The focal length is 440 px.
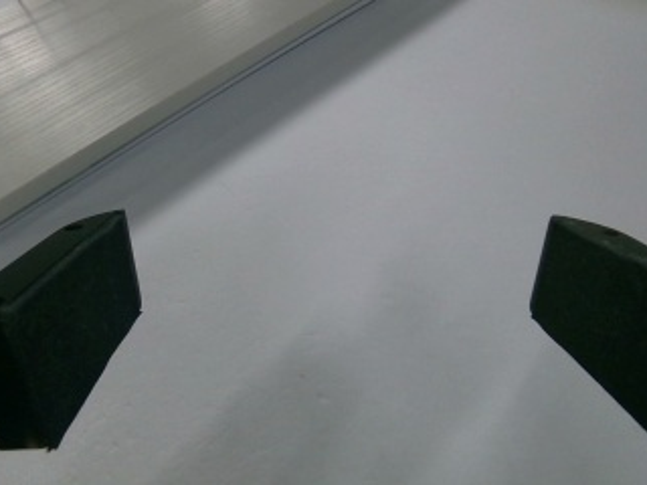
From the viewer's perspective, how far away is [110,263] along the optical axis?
0.287ft

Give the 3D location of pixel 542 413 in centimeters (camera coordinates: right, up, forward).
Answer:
(6.8, -5.3, 13.9)

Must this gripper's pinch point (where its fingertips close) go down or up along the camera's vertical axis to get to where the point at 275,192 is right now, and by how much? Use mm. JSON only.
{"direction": "up", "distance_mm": 24}

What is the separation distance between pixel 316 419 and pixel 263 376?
2.2cm

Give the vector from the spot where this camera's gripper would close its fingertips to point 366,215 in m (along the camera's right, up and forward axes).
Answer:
(0.013, 0.013, 0.073)

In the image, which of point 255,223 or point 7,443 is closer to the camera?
point 7,443

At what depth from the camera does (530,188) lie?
0.636 feet

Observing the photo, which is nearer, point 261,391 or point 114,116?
point 261,391

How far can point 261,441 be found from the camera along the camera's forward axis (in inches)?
5.22

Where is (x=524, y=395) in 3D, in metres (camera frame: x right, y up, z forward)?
(0.064, -0.049, 0.142)

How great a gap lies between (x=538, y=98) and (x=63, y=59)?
0.250m

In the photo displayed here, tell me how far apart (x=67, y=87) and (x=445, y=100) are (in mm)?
191

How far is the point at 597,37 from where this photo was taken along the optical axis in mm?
260

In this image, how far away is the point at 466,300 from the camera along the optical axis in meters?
0.162

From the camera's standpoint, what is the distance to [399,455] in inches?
5.15

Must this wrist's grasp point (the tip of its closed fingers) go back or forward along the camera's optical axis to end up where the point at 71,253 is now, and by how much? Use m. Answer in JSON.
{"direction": "back", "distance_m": 0.034}

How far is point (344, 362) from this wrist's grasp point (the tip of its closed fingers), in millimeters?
52

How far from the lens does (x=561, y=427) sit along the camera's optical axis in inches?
5.38

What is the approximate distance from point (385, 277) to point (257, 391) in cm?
6.2

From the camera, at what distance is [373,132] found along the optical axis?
0.213 meters

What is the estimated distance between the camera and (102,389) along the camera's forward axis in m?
0.141

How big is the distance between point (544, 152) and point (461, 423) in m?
0.134

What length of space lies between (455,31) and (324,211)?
158 mm

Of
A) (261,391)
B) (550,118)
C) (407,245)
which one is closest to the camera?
(261,391)

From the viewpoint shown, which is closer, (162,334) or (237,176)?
(162,334)

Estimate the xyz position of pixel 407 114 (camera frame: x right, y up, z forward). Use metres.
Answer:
(0.042, 0.064, 0.221)

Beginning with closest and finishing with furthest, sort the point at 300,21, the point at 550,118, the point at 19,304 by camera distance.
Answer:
the point at 19,304
the point at 550,118
the point at 300,21
